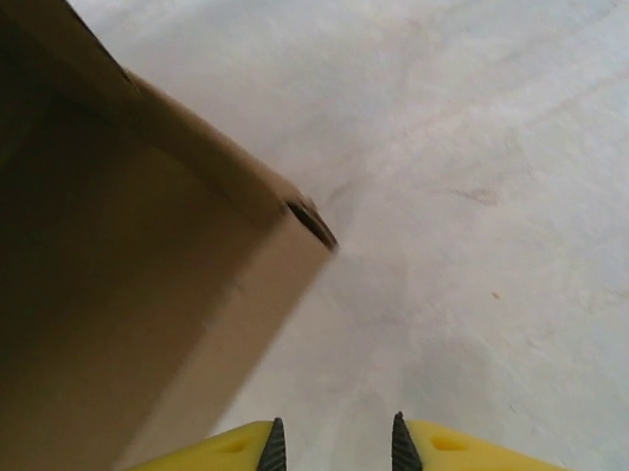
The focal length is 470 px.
Looking down from my wrist, is the box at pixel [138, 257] off to my left? (Y/N)
Y.
Please estimate how far the box lies ahead of the gripper tips along its pointing axis. Report lengths in cm.
Still 10.1 cm.
